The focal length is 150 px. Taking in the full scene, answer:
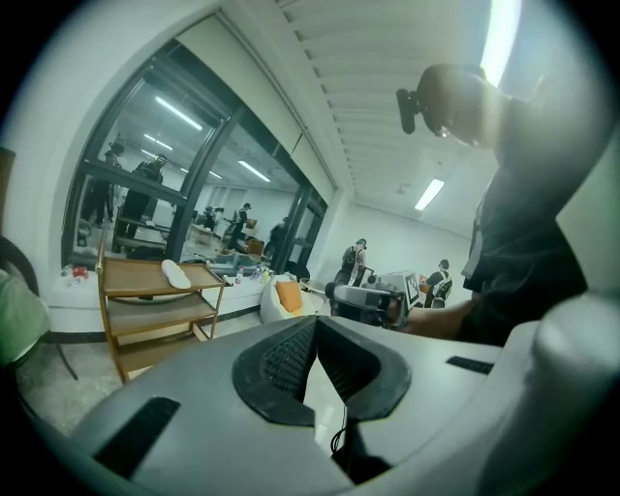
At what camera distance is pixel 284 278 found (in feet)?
6.342

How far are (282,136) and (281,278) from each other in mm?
1755

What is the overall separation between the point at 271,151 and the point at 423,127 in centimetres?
194.5

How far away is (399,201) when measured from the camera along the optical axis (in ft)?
10.223

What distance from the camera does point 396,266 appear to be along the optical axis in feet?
10.697

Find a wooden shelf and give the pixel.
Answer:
(156, 315)

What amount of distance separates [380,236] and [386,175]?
1.550 m

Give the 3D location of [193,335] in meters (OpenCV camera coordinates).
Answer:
(-0.903, 0.683, 0.821)

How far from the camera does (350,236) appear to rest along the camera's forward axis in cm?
374.3

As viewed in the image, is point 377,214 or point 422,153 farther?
point 377,214

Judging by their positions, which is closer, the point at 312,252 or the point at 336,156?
the point at 336,156

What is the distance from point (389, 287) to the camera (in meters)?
0.244

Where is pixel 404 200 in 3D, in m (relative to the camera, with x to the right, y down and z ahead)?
(2.131, -1.063, 2.981)

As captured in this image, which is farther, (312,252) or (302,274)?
(312,252)

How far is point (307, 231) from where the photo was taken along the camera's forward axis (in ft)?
10.392

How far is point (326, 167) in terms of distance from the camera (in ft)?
8.266

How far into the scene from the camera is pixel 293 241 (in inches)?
100.03

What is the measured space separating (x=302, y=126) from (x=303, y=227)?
5.995 feet
